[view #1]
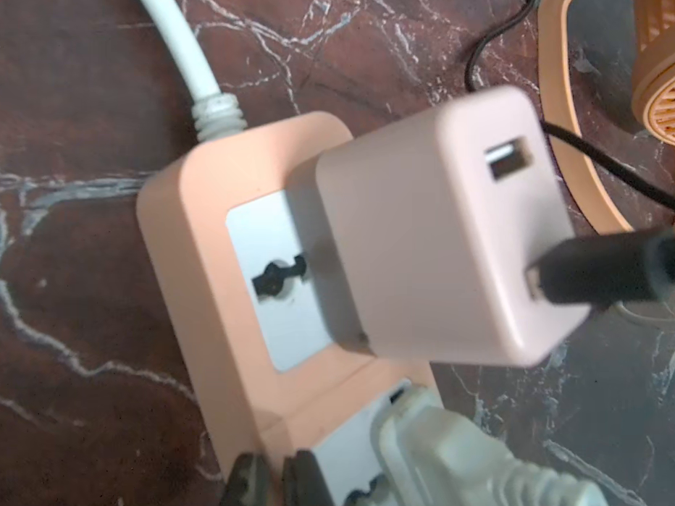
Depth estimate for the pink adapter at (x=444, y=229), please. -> 0.079 meters
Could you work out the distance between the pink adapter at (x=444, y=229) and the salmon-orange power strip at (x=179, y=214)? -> 0.051 meters
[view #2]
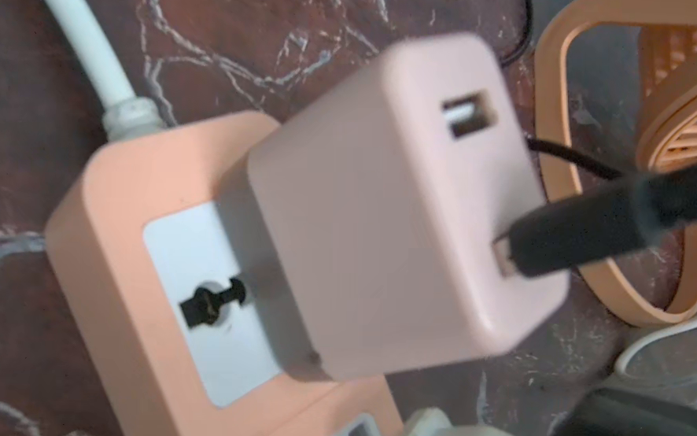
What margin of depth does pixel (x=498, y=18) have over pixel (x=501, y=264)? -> 0.180 meters
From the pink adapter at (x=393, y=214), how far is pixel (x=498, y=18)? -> 0.202 meters
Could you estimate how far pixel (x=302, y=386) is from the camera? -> 0.101 meters
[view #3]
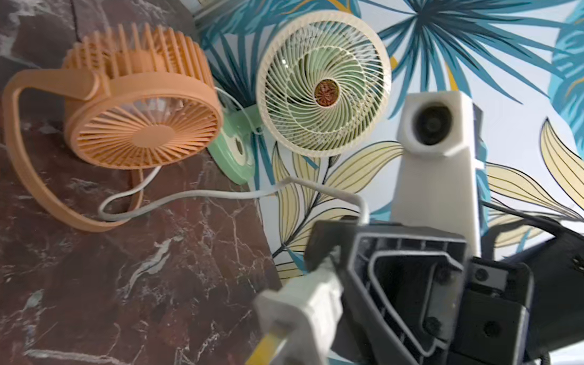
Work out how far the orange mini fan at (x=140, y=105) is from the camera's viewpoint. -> 0.274 meters
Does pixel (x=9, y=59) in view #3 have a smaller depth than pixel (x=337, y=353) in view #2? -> nope
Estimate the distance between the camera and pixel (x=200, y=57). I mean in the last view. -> 0.313 meters
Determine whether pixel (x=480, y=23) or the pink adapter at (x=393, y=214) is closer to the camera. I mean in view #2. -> the pink adapter at (x=393, y=214)
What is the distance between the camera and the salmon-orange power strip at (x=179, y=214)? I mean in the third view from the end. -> 0.096 meters
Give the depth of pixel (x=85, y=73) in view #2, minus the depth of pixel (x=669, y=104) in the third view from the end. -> -0.109 meters
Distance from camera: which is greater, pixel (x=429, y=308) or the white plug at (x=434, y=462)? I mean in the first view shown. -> the white plug at (x=434, y=462)
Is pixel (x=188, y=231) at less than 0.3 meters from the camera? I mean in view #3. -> nope
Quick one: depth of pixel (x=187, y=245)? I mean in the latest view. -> 0.448 meters
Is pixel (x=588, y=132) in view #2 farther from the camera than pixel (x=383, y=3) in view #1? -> yep
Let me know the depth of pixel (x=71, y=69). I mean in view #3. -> 0.258 meters
